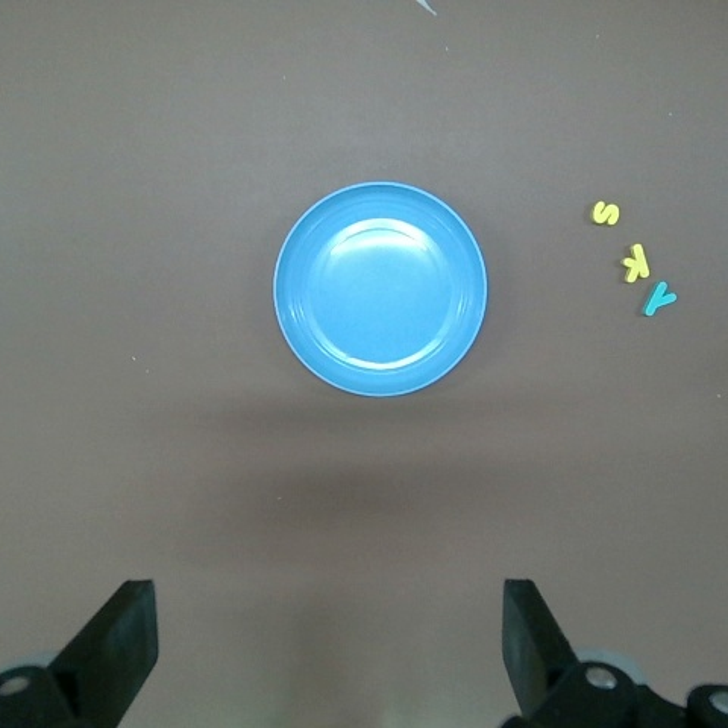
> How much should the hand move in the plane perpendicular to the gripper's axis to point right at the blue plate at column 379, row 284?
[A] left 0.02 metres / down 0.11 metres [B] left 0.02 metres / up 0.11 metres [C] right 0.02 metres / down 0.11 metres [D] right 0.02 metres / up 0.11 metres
[D]
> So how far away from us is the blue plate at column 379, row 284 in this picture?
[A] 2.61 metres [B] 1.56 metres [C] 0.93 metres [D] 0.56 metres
[D]
